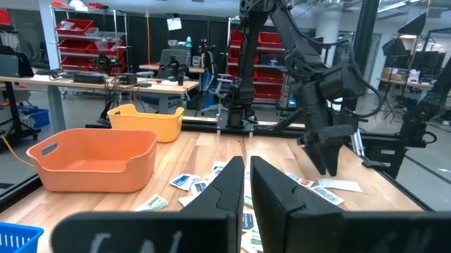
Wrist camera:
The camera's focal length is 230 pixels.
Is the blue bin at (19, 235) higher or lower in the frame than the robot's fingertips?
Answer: lower
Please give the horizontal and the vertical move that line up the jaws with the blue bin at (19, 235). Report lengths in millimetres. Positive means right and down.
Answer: [-243, 144]
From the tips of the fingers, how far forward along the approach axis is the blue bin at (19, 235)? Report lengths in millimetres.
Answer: 100
